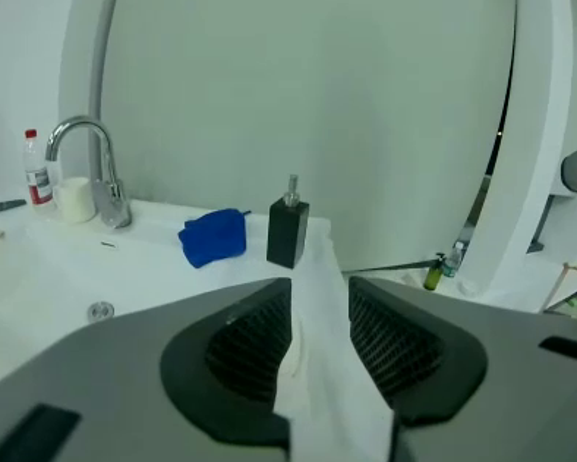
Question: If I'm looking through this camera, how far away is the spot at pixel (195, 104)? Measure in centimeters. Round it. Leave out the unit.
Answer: 61

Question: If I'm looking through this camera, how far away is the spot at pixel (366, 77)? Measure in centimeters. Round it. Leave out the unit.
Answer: 57

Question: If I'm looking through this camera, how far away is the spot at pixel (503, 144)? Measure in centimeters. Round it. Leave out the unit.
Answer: 69

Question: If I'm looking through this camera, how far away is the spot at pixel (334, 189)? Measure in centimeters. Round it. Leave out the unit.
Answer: 78

